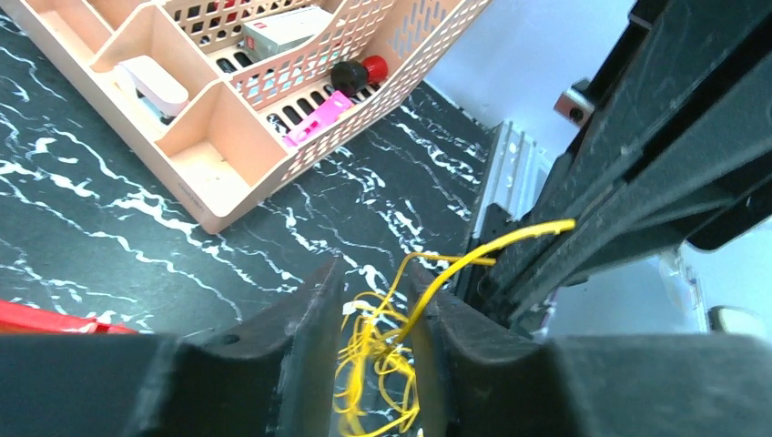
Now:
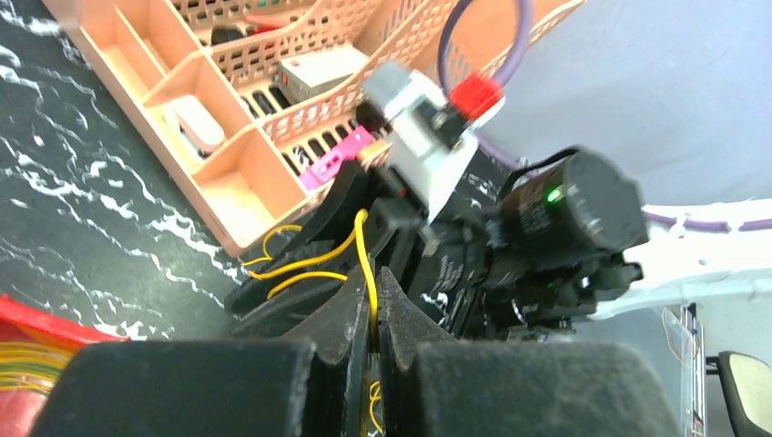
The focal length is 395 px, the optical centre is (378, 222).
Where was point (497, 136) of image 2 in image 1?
[477, 99]
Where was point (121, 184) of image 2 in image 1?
[74, 161]
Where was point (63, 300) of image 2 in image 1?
[14, 293]
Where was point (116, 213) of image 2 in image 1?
[70, 192]
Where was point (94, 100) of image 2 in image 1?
[33, 70]
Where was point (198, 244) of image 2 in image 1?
[171, 222]
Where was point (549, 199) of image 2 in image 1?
moved
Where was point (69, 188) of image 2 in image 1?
[12, 168]
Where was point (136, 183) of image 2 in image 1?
[92, 159]
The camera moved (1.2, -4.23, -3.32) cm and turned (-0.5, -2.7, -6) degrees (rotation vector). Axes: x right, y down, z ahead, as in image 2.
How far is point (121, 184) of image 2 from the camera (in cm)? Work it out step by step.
Same point in image 1: (74, 161)
Lens distortion: small
Without the rotation = (74, 161) rotated by (0.5, 2.7, 6) degrees = (110, 130)
Parallax in y = 130 - 184 = -54 px
Pixels from centre = 130 - 222 = -92 px
Depth = (focal length * move down - pixels from centre * move ahead) / parallax = (395 * (-4.23) - (-92) * (-3.32)) / (-54) = (-1670.85 - 305.44) / (-54) = -1976.29 / (-54) = 36.6 cm
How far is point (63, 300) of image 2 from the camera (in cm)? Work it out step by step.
Same point in image 1: (14, 293)
Lens distortion: small
Without the rotation = (14, 293) rotated by (0.5, 2.7, 6) degrees = (42, 251)
Parallax in y = 251 - 300 = -49 px
Pixels from centre = 251 - 222 = 29 px
Depth = (focal length * move down - pixels from centre * move ahead) / parallax = (395 * (-4.23) - 29 * (-3.32)) / (-49) = (-1670.85 - (-96.28)) / (-49) = -1574.57 / (-49) = 32.1 cm
